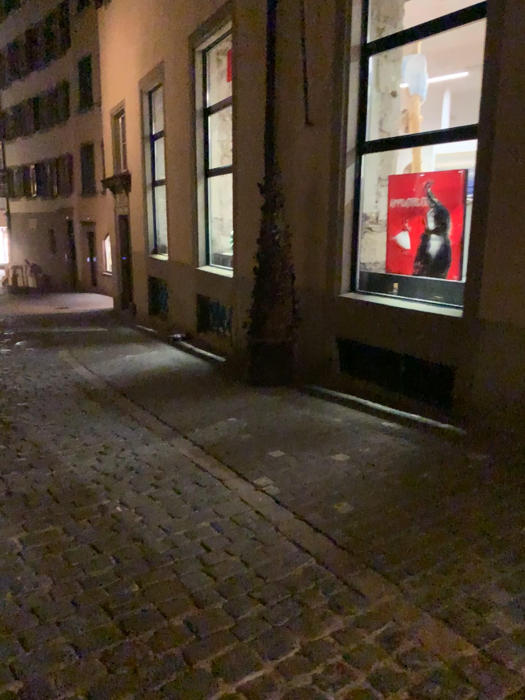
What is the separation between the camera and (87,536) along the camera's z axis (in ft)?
9.21

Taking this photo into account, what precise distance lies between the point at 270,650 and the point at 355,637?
1.05 feet

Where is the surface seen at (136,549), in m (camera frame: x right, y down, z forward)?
(-0.58, 0.97, 2.69)

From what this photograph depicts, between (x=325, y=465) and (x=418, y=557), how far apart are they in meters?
1.17

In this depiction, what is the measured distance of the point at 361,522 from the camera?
2957 mm

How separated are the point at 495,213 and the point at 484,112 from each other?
717 mm

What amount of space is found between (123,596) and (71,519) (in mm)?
793

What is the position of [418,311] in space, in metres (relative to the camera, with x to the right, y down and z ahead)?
(1.30, -0.25, 4.77)

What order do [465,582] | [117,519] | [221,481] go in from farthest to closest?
[221,481], [117,519], [465,582]

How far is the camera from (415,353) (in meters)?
4.84

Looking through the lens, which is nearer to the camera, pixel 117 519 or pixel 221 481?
pixel 117 519

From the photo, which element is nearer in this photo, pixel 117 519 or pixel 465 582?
pixel 465 582

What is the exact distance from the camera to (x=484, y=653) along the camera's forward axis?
6.63 feet

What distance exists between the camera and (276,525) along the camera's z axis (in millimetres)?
2975

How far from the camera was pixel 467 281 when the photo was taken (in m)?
4.38

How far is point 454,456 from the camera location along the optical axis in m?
3.74

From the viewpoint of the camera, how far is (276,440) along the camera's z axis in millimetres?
4195

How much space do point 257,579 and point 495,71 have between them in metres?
3.63

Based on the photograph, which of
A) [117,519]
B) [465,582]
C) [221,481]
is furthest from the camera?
[221,481]

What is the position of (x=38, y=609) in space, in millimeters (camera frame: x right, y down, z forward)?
(-855, 1024, 2213)

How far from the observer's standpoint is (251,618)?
2219 mm

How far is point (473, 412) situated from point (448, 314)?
0.79m
